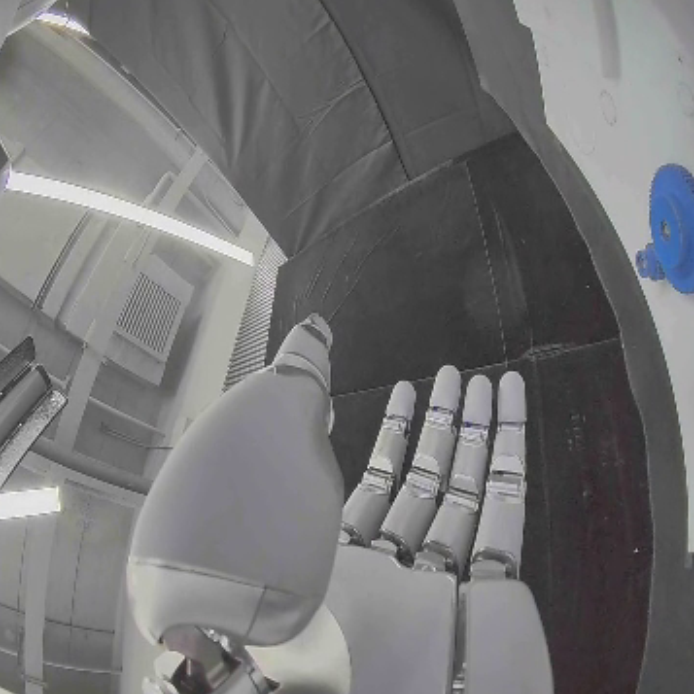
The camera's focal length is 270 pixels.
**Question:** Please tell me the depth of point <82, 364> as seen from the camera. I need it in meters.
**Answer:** 1.066m

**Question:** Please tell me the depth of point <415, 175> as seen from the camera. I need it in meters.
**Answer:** 1.046m

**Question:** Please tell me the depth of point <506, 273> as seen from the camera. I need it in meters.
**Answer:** 0.699m

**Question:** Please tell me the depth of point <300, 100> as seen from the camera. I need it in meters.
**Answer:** 0.895m

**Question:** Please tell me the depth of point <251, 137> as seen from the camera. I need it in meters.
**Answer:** 1.002m

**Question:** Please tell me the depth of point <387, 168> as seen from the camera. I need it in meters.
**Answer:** 1.049m

